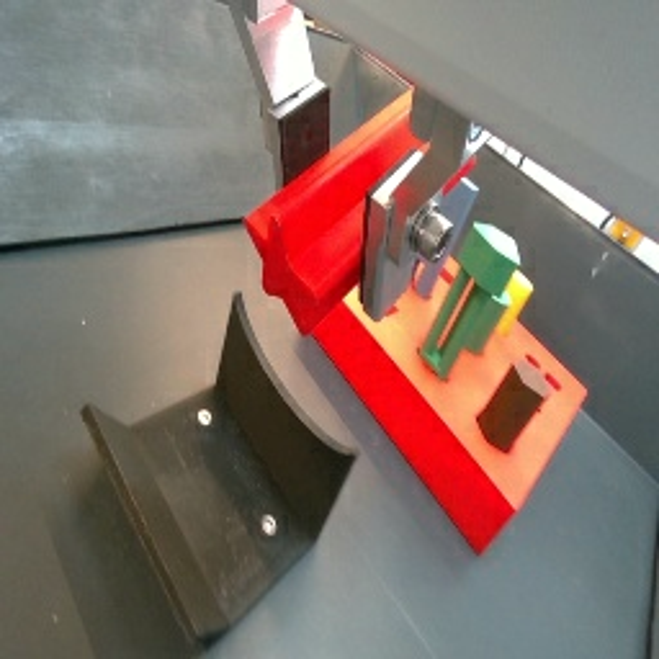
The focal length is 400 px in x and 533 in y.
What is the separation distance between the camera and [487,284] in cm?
30.6

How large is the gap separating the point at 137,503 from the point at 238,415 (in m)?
0.101

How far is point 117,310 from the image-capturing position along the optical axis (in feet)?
1.096

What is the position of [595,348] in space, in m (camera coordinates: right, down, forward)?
(0.352, 0.019, 0.512)

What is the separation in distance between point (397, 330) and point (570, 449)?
0.250 m

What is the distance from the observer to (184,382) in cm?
31.6

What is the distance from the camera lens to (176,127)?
0.435 meters

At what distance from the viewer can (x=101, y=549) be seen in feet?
0.737

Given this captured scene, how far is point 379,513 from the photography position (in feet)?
1.013

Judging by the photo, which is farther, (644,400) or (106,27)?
(644,400)

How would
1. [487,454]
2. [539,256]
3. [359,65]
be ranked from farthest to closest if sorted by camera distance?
[359,65] > [539,256] > [487,454]

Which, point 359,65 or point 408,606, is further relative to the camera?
point 359,65

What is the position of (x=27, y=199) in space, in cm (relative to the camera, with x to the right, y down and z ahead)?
(-24.9, -8.2, 33.5)

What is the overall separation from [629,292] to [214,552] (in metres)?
0.524

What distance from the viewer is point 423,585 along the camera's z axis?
0.285 m

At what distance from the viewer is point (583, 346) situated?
0.520 metres

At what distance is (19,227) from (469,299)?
37.4 cm

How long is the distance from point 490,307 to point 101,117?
0.395 metres

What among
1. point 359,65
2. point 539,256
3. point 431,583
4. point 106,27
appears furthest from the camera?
point 359,65

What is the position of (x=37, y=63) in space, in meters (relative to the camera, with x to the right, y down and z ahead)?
(-0.250, -0.175, 0.349)

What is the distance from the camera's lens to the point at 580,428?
0.493 meters

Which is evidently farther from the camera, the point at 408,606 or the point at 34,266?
the point at 34,266

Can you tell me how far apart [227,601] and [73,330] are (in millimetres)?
196
